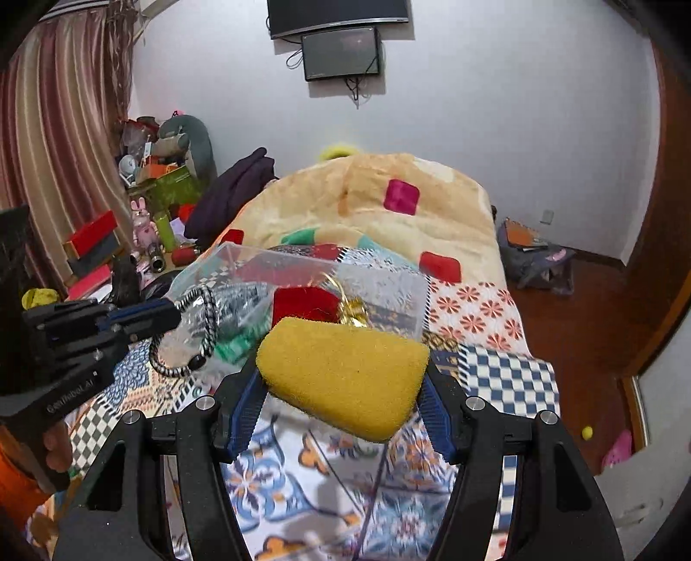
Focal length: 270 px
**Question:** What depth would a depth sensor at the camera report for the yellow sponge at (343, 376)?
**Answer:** 9.0cm

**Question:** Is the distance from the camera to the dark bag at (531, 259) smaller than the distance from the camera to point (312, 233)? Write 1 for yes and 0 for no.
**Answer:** 0

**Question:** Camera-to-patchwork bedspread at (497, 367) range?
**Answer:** 25.3cm

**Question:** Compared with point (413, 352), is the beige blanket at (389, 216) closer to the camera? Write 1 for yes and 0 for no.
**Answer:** 0

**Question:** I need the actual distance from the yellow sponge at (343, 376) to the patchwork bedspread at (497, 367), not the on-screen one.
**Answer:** 24.9cm

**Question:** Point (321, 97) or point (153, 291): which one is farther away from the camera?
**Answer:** point (321, 97)

